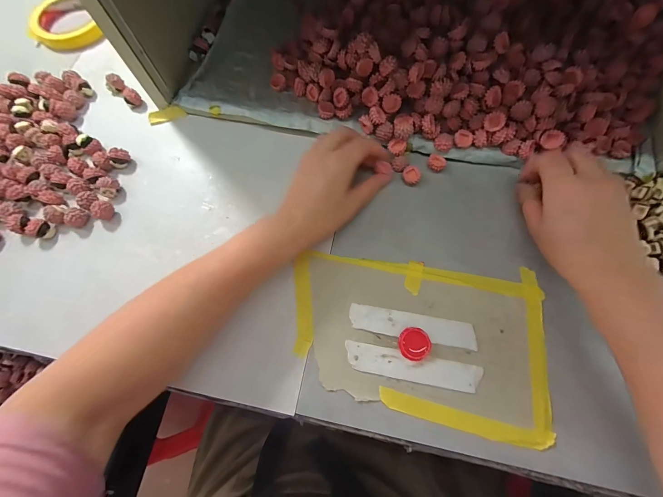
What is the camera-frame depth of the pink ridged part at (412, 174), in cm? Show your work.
Edge pixels: (411, 165), (411, 185)
Physical size across the line of sight ≈ 2.3 cm
Apparent size = 185 - 165 = 20 px
Focal length ≈ 300 px
Distance from the camera = focal length × physical size / apparent size = 300 × 2.3 / 20 = 34.5 cm
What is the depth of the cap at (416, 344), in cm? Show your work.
Edge pixels: (414, 327), (414, 361)
Physical size across the line of sight ≈ 3.1 cm
Apparent size = 361 - 327 = 34 px
Distance from the camera = focal length × physical size / apparent size = 300 × 3.1 / 34 = 27.4 cm
